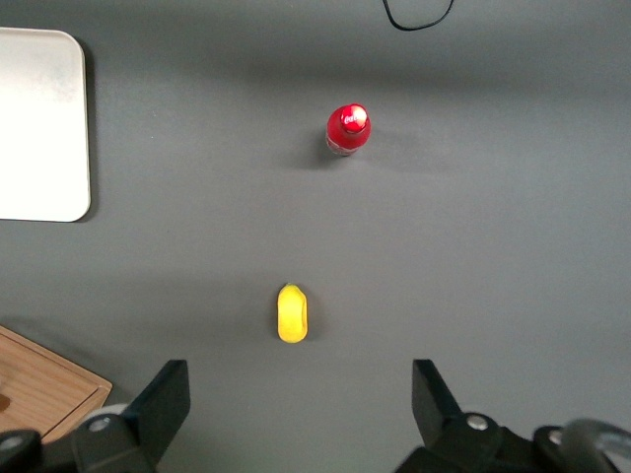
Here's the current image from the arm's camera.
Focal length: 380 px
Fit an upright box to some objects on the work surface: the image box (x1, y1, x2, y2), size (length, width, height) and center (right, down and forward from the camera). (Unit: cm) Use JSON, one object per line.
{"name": "red bottle", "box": [326, 103, 371, 156], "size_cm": [4.5, 4.4, 17.7], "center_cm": [3.4, -12.3, 47.1]}
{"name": "yellow plastic object", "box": [278, 284, 308, 343], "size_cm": [7.8, 4.0, 4.7], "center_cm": [-3.3, 11.3, 56.9]}

